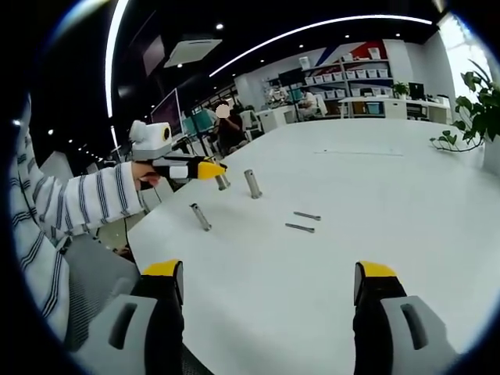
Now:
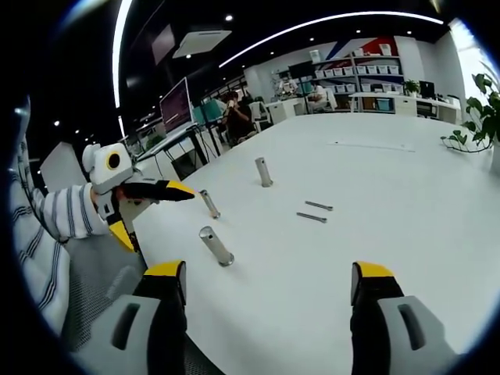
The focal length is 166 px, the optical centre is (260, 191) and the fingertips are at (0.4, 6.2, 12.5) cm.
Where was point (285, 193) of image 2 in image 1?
[274, 204]
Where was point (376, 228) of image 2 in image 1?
[364, 235]
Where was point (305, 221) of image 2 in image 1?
[294, 231]
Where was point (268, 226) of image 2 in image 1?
[258, 237]
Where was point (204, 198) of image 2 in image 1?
[195, 211]
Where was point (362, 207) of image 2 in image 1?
[351, 215]
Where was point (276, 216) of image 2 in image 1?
[265, 228]
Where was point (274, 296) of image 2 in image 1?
[266, 303]
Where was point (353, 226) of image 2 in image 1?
[341, 234]
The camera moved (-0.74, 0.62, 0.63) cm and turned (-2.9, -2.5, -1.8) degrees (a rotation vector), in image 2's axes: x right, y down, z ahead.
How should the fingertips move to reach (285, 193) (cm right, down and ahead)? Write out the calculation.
Same point in image 1: (274, 204)
Lens distortion: small
Corrected for the turn = (274, 204) rotated by (2.9, 2.5, 1.8) degrees = (281, 196)
Shift in x = 281 - 285 = -4 px, too small to triangulate
Estimated depth ≈ 32.8 cm
Right of the camera = (x - centre x) × depth / focal length = (285 - 260) × 32.8 / 166 = 4.9 cm
Down from the camera = (y - centre y) × depth / focal length = (193 - 191) × 32.8 / 166 = 0.4 cm
Offset = (right, down, depth) - fingertips = (4.9, 0.4, 32.8) - (0.4, 6.2, 12.5) = (4.5, -5.8, 20.3) cm
Between the fingers? no
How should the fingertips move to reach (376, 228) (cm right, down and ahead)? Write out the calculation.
Same point in image 1: (364, 235)
Lens distortion: too large to triangulate
Estimated depth ≈ 18.8 cm
Right of the camera ≈ 16.2 cm
Down from the camera ≈ 5.2 cm
Offset = (right, down, depth) - fingertips = (16.2, 5.2, 18.8) - (0.4, 6.2, 12.5) = (15.8, -1.0, 6.3) cm
Between the fingers? no
